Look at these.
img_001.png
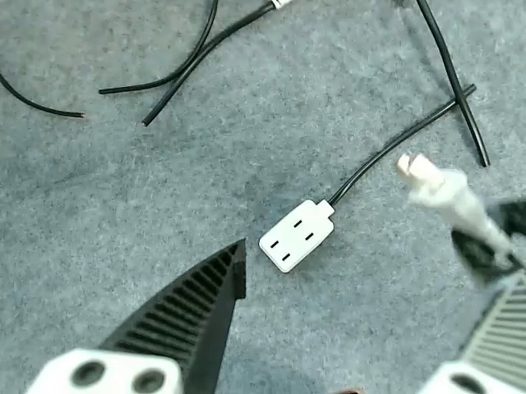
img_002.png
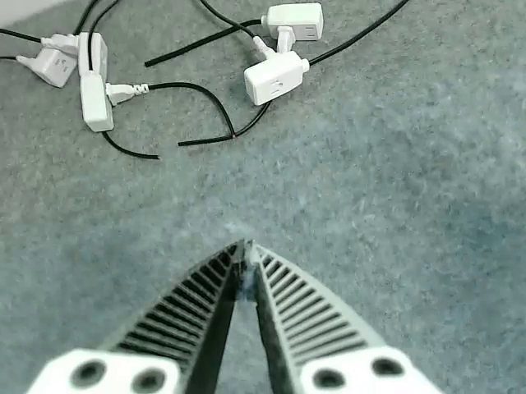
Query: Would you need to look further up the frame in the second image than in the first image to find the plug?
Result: Yes
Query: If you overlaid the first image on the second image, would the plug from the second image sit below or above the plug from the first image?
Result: Above
